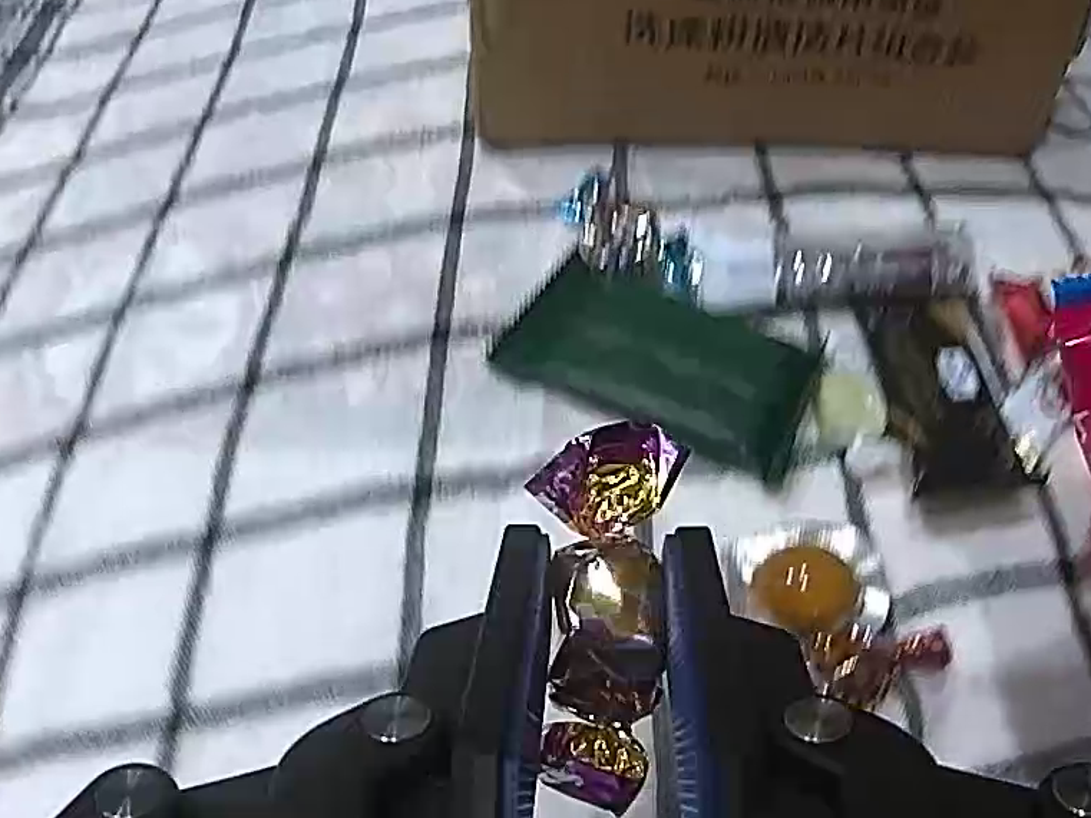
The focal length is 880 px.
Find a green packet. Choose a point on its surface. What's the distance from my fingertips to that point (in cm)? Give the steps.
Where the fingertips would meet: at (602, 561), depth ≈ 13.1 cm
Green packet: at (660, 361), depth ≈ 25.5 cm
Forward = object depth - fingertip depth = 25.5 - 13.1 = 12.4 cm
Right of the fingertips ≈ 1.6 cm
Down from the fingertips ≈ -2.6 cm
Straight-line distance = sqrt(forward^2 + right^2 + down^2) = sqrt(12.4^2 + 1.6^2 + (-2.6)^2) = 12.8 cm
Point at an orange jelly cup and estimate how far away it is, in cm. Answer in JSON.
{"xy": [803, 583], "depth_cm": 20.9}
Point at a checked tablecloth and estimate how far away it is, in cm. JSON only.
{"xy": [115, 247], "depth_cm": 29.3}
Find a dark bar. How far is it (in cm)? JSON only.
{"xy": [954, 404], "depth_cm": 24.5}
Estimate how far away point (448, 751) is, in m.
0.073
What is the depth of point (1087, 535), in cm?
23.1
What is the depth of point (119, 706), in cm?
18.7
